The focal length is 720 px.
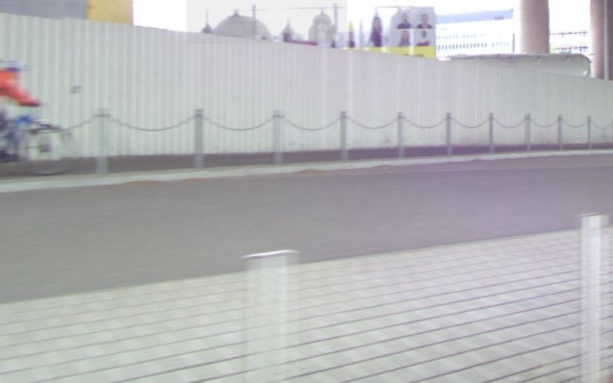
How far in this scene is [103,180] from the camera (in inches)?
417

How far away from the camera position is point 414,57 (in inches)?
789

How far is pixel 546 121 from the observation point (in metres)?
24.5

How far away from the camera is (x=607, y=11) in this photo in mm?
27900

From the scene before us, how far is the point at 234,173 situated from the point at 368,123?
7.78m

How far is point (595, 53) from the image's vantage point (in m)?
33.4

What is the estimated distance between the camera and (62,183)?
33.6 feet

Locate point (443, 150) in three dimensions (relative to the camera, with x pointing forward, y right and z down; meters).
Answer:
(17.63, 3.41, -0.97)

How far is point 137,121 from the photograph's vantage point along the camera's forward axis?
1496 cm

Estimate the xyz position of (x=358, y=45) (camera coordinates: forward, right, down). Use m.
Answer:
(22.75, 1.67, -4.45)

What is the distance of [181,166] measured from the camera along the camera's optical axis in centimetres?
1280

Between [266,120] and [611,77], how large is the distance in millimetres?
17253

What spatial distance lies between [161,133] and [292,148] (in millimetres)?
3361

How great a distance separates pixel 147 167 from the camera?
12.7 metres

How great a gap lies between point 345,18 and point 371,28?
89cm

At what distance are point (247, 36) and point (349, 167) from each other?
297 inches

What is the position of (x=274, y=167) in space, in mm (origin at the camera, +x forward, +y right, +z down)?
(12290, -500, -408)
